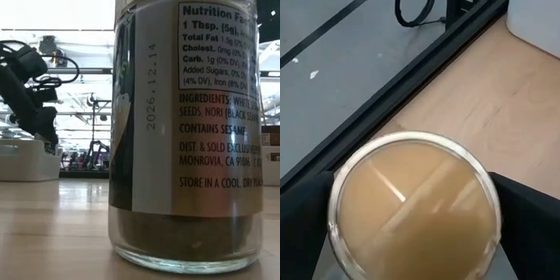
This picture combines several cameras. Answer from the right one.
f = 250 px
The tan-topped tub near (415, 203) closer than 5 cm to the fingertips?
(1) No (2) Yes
2
